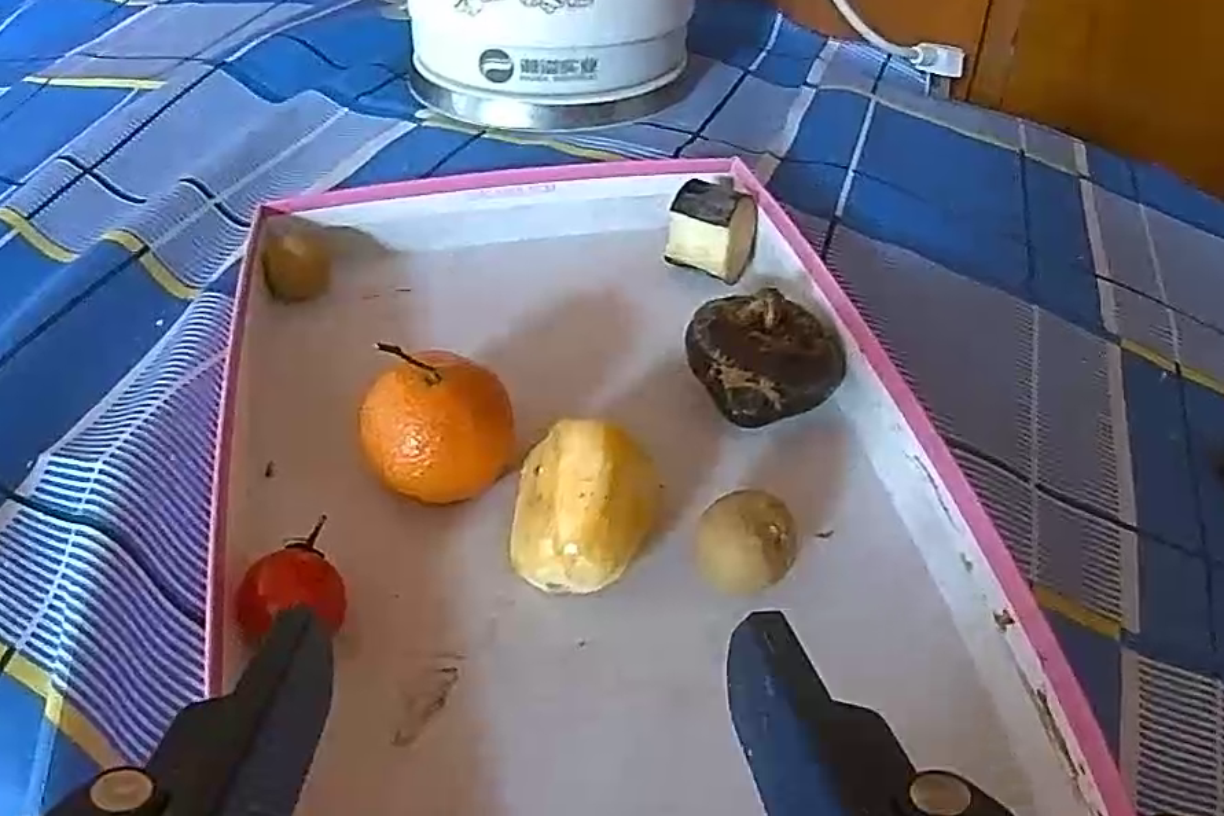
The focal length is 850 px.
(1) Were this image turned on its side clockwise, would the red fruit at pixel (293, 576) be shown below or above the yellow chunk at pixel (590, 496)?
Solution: above
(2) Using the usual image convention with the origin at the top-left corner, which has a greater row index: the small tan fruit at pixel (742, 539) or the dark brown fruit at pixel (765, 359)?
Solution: the small tan fruit
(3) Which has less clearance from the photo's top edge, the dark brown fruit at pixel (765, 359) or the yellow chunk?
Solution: the dark brown fruit
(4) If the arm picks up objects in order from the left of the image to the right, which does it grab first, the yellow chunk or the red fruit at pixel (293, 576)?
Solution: the red fruit
